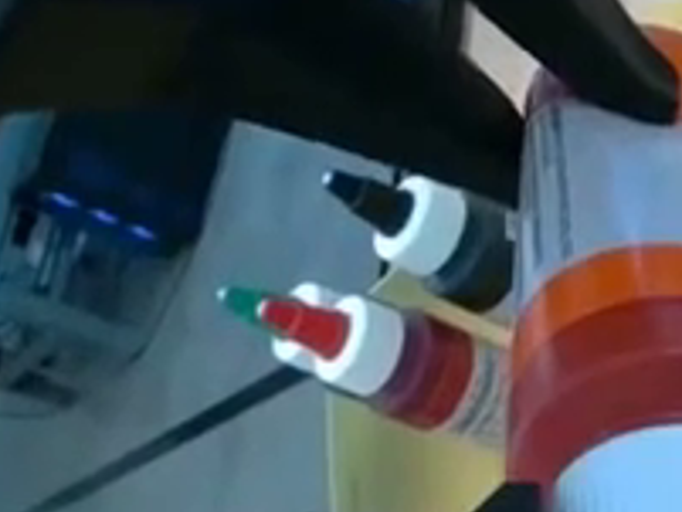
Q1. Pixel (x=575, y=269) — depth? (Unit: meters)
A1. 0.1 metres.

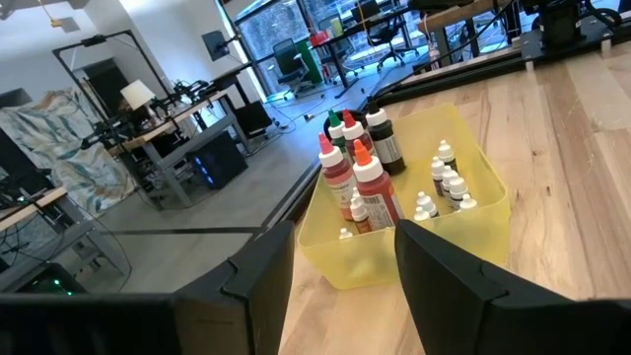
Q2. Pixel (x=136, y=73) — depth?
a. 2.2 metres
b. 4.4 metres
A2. b

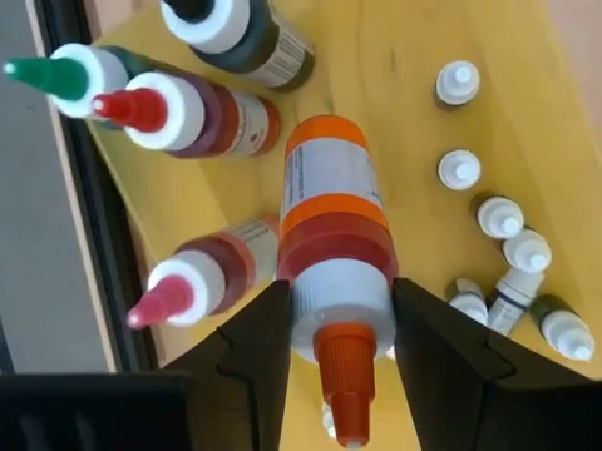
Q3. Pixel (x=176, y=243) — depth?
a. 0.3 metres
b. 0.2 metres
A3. a

